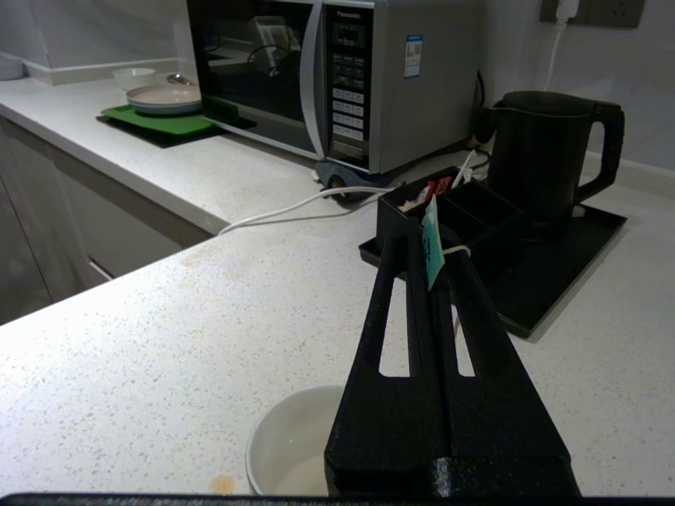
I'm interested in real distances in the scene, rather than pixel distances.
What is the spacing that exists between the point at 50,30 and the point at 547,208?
1.452 metres

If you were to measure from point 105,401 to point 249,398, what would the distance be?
0.396ft

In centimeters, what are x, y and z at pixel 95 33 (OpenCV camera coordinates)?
(-71.7, -65.5, 145.1)

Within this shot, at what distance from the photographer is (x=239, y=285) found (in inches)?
21.60

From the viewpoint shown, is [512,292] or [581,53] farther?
[581,53]

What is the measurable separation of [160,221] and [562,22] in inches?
31.86

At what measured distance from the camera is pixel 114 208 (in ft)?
3.474

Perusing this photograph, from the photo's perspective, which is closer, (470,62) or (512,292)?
(512,292)

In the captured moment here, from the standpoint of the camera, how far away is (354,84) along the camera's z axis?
699 millimetres

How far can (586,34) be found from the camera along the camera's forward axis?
2.479ft

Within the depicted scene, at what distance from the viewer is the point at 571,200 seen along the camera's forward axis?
610mm

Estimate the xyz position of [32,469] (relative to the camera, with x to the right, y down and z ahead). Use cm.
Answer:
(-22.2, 15.9, 35.7)

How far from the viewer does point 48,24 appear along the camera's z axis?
1.369 metres

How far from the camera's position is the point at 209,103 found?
986mm

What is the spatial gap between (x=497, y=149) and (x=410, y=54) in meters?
0.224

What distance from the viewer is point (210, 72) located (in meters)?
0.936

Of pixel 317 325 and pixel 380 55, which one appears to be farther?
pixel 380 55
